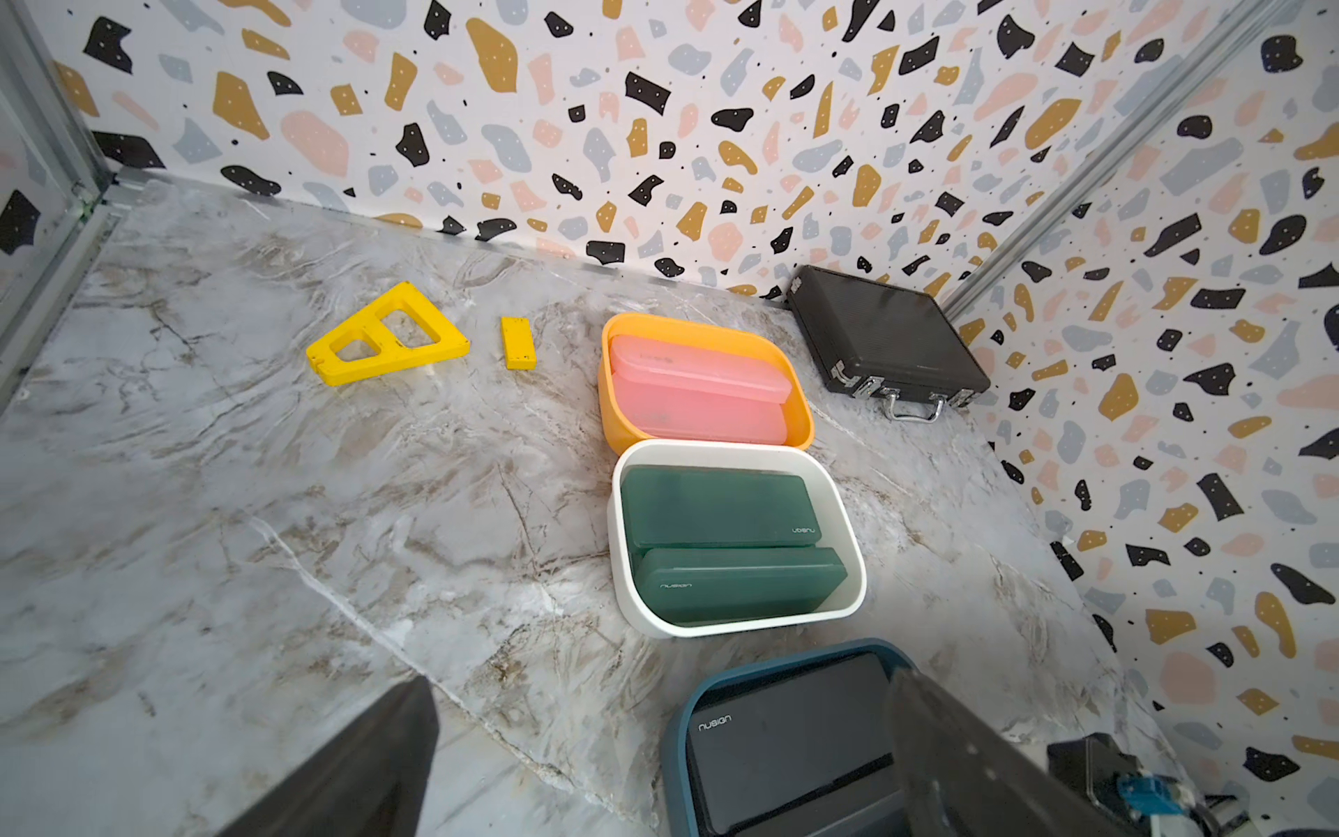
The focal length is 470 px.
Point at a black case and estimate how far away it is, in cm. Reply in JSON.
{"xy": [886, 344], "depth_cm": 69.5}
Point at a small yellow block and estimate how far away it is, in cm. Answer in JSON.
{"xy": [518, 344], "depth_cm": 50.0}
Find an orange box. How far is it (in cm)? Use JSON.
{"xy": [667, 329], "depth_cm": 54.1}
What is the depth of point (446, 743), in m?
0.317
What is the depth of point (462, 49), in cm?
45.7
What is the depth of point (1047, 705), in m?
0.534
